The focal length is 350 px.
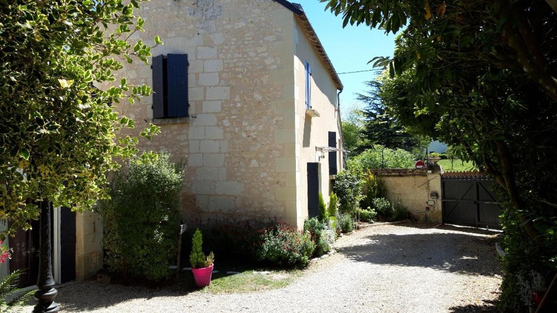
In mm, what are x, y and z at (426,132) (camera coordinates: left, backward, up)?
(-3734, -8875, 605)

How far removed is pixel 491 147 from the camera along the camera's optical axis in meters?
3.60

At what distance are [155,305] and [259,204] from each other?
3.04 meters

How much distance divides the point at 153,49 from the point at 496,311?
825 cm

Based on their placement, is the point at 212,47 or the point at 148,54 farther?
the point at 212,47

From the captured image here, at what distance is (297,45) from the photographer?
26.1ft

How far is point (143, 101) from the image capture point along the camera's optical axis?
8.28 metres

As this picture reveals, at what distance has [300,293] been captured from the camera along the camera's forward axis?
5.63 meters

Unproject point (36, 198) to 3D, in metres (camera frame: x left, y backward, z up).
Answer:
(1.81, -2.62, -0.31)

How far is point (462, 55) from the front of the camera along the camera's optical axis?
119 inches

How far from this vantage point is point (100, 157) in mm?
2586

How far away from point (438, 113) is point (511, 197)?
1763 millimetres

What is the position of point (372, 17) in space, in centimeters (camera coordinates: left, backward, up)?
(-90, -338, 134)

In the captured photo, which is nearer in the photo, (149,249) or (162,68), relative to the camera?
(149,249)

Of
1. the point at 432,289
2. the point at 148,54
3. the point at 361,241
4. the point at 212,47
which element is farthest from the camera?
the point at 361,241

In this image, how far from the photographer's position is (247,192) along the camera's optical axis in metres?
7.70

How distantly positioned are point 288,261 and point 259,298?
61.8 inches

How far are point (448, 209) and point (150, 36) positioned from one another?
11.4m

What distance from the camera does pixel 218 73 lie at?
795cm

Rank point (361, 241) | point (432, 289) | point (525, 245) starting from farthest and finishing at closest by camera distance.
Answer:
point (361, 241) → point (432, 289) → point (525, 245)

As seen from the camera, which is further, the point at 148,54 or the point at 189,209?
the point at 189,209

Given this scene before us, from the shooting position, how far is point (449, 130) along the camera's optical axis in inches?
190

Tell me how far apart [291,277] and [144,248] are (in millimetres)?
2677
